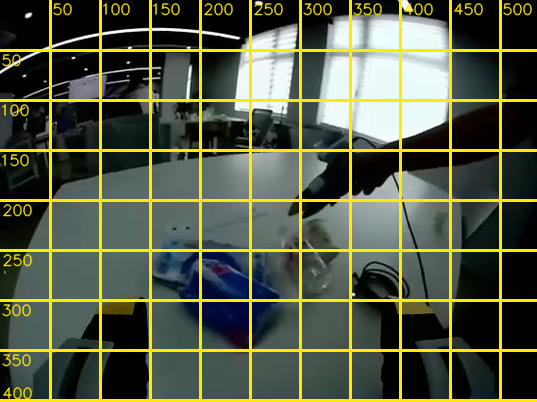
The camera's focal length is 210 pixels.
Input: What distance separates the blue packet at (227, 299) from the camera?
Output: 275 mm from the camera.
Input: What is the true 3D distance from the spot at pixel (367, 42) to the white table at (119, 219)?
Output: It's about 2735 mm.
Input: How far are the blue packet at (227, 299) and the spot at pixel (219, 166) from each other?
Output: Around 645 mm.
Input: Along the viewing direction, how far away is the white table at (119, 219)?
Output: Close to 468 mm.
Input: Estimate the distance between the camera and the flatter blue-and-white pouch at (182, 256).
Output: Estimated at 364 mm.
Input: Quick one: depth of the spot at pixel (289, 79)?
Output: It's roughly 2799 mm from the lens.
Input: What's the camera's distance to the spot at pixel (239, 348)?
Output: Approximately 234 mm.
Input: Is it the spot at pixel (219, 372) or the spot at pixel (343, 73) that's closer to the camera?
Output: I'd say the spot at pixel (219, 372).
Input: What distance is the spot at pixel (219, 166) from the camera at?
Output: 834 mm, roughly.
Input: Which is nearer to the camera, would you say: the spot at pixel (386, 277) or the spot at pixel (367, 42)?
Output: the spot at pixel (386, 277)
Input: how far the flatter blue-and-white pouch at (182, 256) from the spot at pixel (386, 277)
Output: Close to 413 mm.
